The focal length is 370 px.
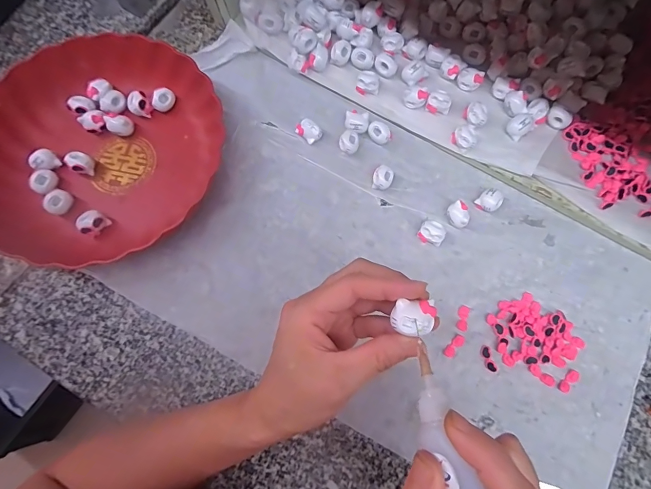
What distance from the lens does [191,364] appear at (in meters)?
0.366

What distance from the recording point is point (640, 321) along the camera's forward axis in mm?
338

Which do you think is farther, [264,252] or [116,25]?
[116,25]

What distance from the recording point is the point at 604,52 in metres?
0.382

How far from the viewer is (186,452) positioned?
25.6 cm

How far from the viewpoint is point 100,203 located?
415 mm

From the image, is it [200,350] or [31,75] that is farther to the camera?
[31,75]

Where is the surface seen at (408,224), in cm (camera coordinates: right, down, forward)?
(8.8, -2.1, 38.4)

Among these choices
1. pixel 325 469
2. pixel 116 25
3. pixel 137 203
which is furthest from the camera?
pixel 116 25

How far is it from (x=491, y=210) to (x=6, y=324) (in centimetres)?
49.1

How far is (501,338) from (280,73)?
0.376 meters

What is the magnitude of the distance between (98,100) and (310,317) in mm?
376

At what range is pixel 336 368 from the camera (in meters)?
0.212

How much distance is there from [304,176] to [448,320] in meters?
0.211

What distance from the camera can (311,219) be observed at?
15.45 inches

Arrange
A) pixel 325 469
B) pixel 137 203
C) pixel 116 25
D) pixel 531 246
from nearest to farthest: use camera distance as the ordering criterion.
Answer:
1. pixel 325 469
2. pixel 531 246
3. pixel 137 203
4. pixel 116 25

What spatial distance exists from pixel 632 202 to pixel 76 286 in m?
0.561

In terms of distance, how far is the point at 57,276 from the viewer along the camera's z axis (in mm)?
401

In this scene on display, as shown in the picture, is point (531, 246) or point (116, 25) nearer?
point (531, 246)

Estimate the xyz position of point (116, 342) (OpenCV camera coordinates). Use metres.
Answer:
(-0.198, 0.094, 0.378)

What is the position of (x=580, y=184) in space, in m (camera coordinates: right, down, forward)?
(0.260, -0.061, 0.357)

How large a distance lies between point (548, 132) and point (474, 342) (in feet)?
0.765

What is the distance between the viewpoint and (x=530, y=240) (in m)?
0.367
